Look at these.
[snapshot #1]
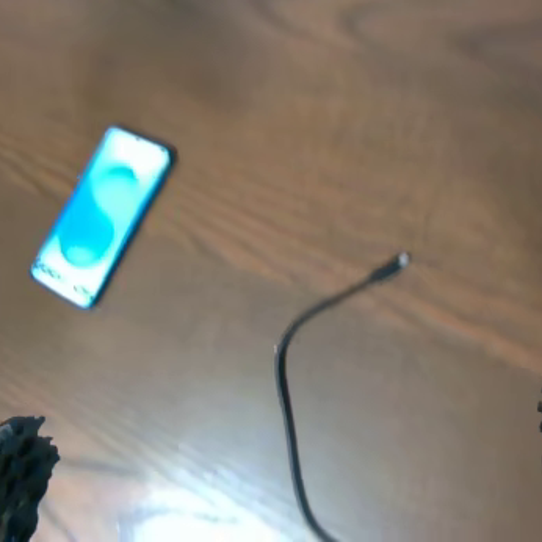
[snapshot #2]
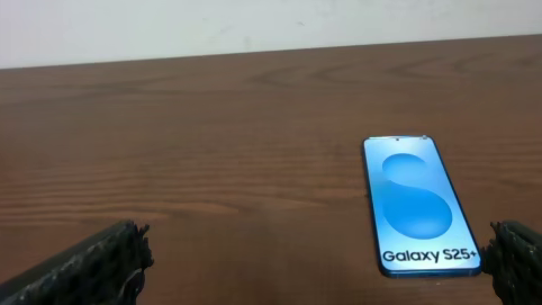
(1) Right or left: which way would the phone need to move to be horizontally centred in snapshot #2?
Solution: left
